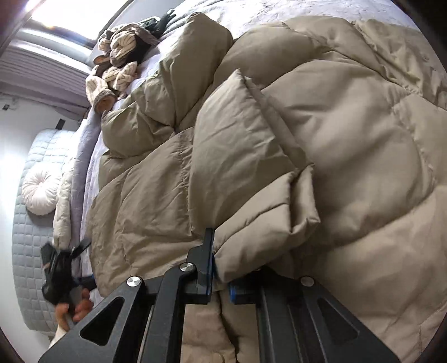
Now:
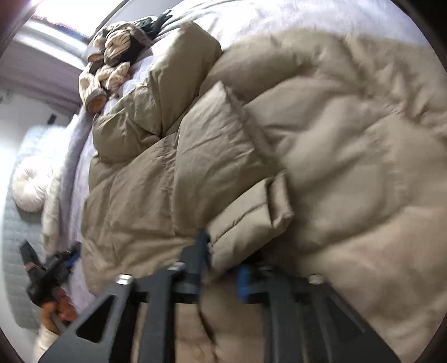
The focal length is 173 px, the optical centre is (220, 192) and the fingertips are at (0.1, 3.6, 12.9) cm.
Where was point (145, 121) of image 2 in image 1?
[157, 113]
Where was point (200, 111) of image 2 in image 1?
[216, 99]
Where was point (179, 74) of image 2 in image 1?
[192, 63]
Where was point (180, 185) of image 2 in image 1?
[195, 181]
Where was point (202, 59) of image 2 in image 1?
[214, 47]
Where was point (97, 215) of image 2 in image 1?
[106, 214]
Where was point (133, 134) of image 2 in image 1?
[145, 126]
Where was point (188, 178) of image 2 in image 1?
[202, 173]
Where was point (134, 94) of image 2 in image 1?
[144, 86]
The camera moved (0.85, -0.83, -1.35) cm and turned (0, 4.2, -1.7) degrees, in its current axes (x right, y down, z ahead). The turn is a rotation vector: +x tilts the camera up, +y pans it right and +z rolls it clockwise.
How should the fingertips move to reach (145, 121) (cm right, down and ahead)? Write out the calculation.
Match in image 1: (157, 113)
Lens distortion: too large to triangulate
Depth by eye ≈ 18.6 cm
Right of the camera ≈ -9.2 cm
Down from the camera ≈ -8.7 cm
From the fingertips = (right, down, depth) - fingertips = (-9.2, -8.7, 18.6) - (0.1, 3.6, 12.9) = (-9.3, -12.3, 5.7) cm
If I closed now, would that point be between the fingertips? no
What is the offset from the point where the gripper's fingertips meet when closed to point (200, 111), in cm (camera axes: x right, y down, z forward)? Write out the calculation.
Match in image 1: (216, 99)
Lens distortion: too large to triangulate
Depth by eye ≈ 12.2 cm
Right of the camera ≈ -1.5 cm
Down from the camera ≈ -6.2 cm
From the fingertips = (right, down, depth) - fingertips = (-1.5, -6.2, 12.2) - (0.1, 3.6, 12.9) = (-1.6, -9.8, -0.7) cm
If I closed now, would that point be between the fingertips? no
